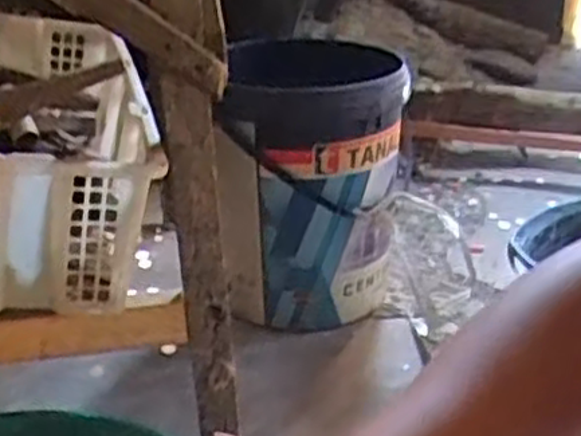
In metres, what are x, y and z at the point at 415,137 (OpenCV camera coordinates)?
(0.276, -0.177, 2.037)

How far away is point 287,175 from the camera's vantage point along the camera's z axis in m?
1.292

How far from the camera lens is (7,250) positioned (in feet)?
2.772

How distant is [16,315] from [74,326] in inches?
2.30

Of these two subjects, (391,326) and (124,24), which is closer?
(124,24)

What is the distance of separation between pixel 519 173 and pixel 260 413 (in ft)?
3.274

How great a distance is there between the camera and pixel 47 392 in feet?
4.296

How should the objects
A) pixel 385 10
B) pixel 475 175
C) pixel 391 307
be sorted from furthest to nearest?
pixel 385 10
pixel 475 175
pixel 391 307

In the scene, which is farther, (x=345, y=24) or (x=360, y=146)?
(x=345, y=24)

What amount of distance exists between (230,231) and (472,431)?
3.359 feet

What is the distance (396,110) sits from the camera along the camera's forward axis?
1.366 m

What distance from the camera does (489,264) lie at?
157.2cm

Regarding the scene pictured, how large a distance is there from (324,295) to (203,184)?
582 mm

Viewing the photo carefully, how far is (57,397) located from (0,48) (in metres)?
0.496

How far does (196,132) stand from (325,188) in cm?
47.6

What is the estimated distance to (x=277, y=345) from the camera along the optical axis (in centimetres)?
136.1

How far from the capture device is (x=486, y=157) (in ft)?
6.660

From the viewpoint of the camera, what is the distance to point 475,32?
271.2 cm

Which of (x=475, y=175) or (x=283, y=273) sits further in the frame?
(x=475, y=175)

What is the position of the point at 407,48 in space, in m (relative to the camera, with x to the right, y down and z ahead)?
(0.347, -0.499, 2.753)

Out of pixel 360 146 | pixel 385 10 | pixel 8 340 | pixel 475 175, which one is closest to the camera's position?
pixel 8 340

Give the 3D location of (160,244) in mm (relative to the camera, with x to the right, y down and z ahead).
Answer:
(-253, 53, 1766)

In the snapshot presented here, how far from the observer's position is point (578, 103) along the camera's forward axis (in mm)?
1982
